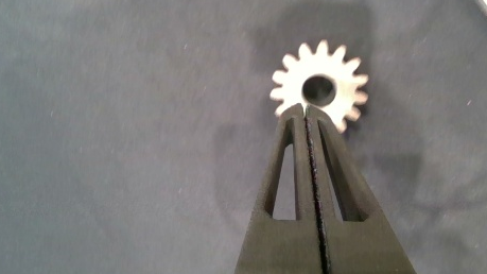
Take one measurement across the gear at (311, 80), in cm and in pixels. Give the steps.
Physical size ≈ 4.6 cm
Edges: (276, 71), (366, 95)
Size in pixels = √((366 - 276)² + (95 - 71)²) = 93 px
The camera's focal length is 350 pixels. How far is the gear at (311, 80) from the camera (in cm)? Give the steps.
Distance from the camera = focal length × physical size / size in pixels = 350 × 4.6 / 93 = 17.3 cm
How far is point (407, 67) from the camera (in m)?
0.17
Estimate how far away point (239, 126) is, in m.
0.18
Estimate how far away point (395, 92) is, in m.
0.17
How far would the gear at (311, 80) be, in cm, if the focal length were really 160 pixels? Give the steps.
Distance from the camera = focal length × physical size / size in pixels = 160 × 4.6 / 93 = 7.9 cm
